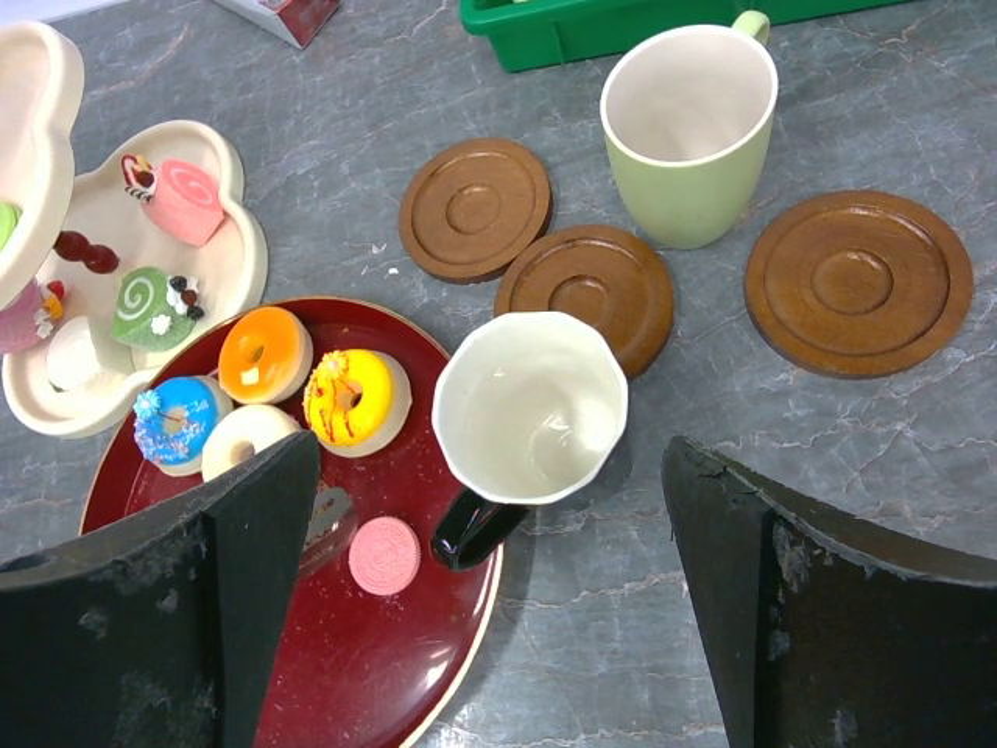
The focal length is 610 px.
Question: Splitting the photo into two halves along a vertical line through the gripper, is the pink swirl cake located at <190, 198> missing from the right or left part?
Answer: right

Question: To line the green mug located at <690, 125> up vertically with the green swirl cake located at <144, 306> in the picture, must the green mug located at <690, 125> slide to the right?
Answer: no

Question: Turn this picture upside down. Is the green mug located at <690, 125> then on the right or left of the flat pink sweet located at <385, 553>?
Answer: left

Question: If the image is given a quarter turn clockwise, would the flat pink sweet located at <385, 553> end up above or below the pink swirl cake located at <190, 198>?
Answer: below

